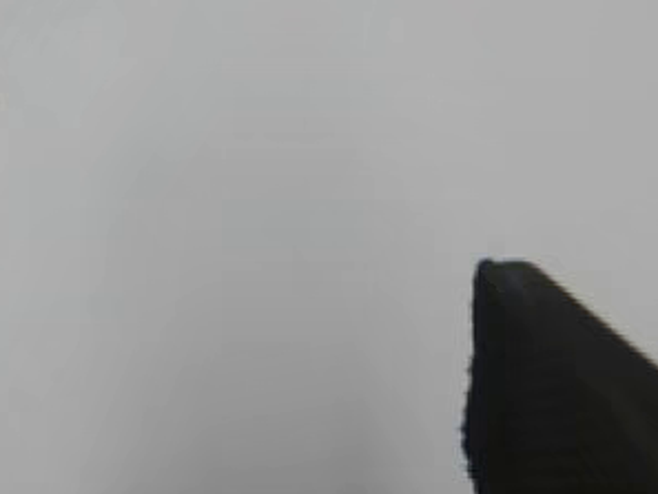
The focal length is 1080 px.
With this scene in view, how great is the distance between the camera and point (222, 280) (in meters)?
0.39

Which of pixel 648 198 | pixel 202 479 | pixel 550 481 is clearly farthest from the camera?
pixel 648 198

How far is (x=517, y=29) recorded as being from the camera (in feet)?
1.56

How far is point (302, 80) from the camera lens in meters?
0.44

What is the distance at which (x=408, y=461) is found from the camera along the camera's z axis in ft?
1.22

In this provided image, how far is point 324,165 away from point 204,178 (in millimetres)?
48

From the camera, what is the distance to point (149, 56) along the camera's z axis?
0.44 metres

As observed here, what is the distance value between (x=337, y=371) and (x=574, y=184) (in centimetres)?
12.8

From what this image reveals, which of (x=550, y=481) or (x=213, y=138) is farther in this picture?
(x=213, y=138)

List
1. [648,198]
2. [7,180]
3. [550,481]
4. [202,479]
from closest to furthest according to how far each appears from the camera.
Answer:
[550,481] < [202,479] < [7,180] < [648,198]

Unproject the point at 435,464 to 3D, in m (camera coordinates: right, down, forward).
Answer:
(0.034, 0.070, 0.374)

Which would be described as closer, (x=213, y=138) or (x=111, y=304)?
(x=111, y=304)

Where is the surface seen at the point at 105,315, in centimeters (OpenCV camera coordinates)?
(-7.8, 2.4, 37.7)

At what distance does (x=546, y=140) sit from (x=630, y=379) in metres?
0.36

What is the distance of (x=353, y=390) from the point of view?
38.1 centimetres

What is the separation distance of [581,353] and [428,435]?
0.928 feet

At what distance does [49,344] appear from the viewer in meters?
0.37

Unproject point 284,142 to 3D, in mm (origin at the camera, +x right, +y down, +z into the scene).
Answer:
(-17, -41, 426)

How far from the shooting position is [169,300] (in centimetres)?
38.4

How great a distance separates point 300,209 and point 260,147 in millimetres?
31

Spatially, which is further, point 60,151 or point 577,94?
point 577,94

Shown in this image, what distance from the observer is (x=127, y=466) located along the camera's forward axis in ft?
1.16

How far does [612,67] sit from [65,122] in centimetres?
23.3
